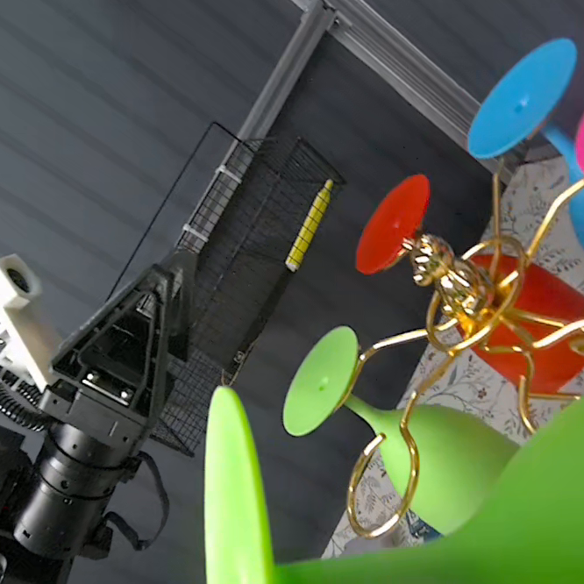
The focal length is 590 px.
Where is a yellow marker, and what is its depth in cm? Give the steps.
Location: (304, 230)
Edges: (289, 269), (331, 180)
Size in the image = √((331 - 289)² + (269 - 180)²) = 98 px
Physical size ≈ 11.8 cm
Depth = focal length · physical size / size in the image = 590 · 11.8 / 98 = 71.0 cm
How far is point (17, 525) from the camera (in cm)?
38.6
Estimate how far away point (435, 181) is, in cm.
93.5
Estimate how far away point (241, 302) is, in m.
0.685
